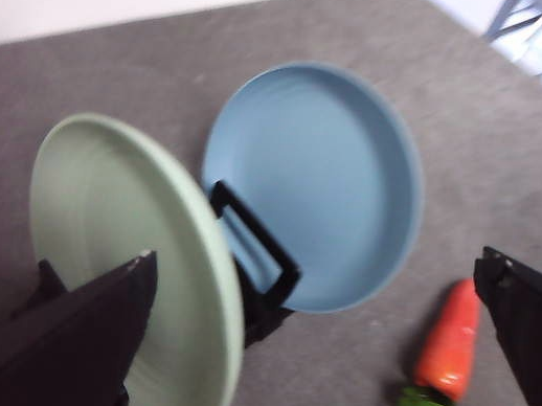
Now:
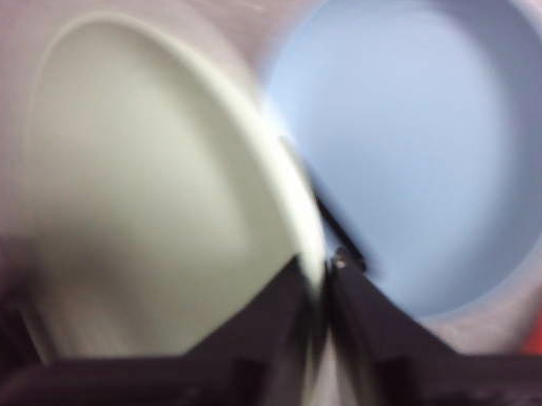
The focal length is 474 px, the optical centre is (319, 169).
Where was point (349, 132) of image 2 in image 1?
[272, 176]
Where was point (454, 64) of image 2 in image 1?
[338, 125]
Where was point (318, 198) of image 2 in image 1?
[251, 225]
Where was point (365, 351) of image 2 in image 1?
on the gripper
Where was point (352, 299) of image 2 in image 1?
on the gripper
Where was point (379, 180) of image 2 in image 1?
[295, 209]
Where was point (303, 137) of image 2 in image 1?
[239, 182]
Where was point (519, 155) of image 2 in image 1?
[382, 184]
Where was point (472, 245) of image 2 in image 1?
[360, 249]
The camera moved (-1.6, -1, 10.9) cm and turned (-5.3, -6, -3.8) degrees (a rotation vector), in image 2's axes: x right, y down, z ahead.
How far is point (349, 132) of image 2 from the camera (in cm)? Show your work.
Match in image 1: (272, 176)
Lens distortion: small
Without the rotation = (272, 176) rotated by (5.3, 6, 3.8) degrees = (323, 131)
Shift in x = 323 − 349 = -26 px
Pixels from centre = 323 − 319 = 4 px
Depth = (focal length × move right − pixels from centre × move ahead) ÷ shift = (474 × (-1.6) − 4 × 10.9) ÷ (-26) = (-758.4 − 43.6) ÷ (-26) = -802 ÷ (-26) = 30.8 cm
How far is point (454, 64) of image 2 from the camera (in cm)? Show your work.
Match in image 1: (338, 125)
Lens distortion: small
Without the rotation = (338, 125) rotated by (5.3, 6, 3.8) degrees = (393, 83)
Shift in x = 393 − 454 = -61 px
Pixels from centre = 393 − 319 = 74 px
Depth = (focal length × move right − pixels from centre × move ahead) ÷ shift = (474 × (-1.6) − 74 × 10.9) ÷ (-61) = (-758.4 − 806.6) ÷ (-61) = -1565 ÷ (-61) = 25.7 cm
